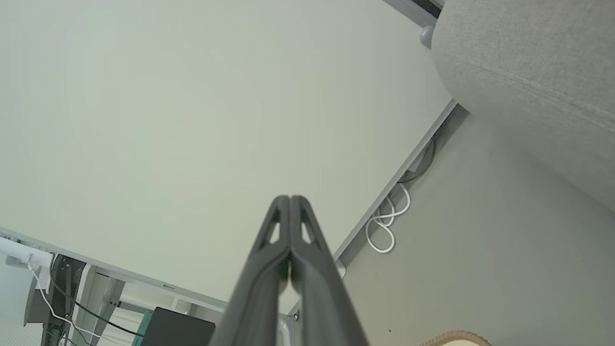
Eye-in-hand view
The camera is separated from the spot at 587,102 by 202 millimetres.
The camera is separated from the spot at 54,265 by 981 millimetres.
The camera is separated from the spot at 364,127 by 767 millimetres.
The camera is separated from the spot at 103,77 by 640 millimetres.
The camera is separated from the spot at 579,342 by 406 millimetres.
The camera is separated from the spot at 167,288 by 934 millimetres.
